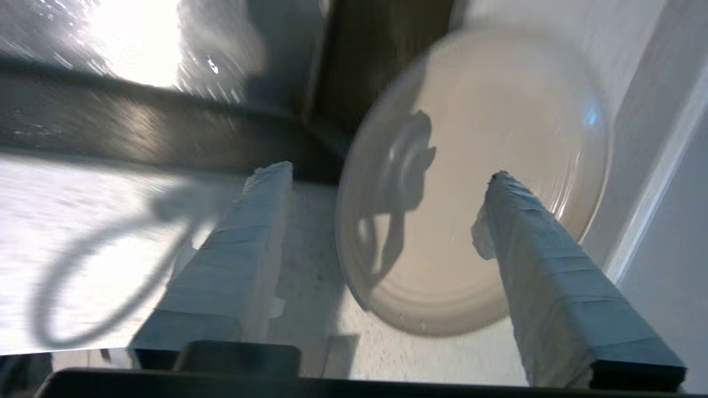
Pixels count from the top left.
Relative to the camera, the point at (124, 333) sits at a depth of 0.198 meters.
